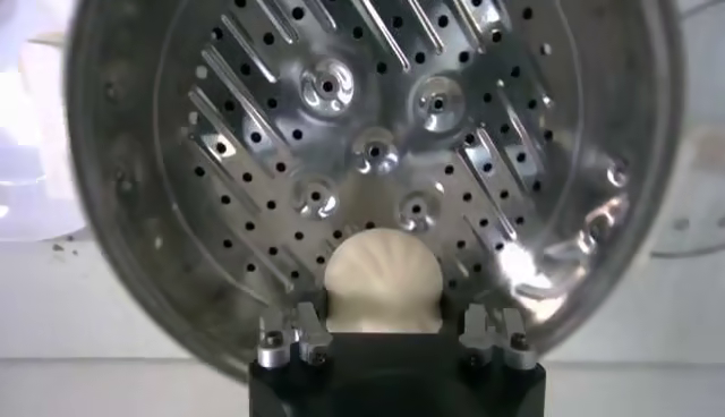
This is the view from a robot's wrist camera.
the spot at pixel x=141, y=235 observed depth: 0.21m.
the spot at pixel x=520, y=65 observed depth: 0.23m.
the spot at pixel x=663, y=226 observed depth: 0.44m.
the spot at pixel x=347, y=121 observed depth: 0.24m.
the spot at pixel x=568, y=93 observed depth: 0.24m.
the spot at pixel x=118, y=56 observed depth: 0.18m.
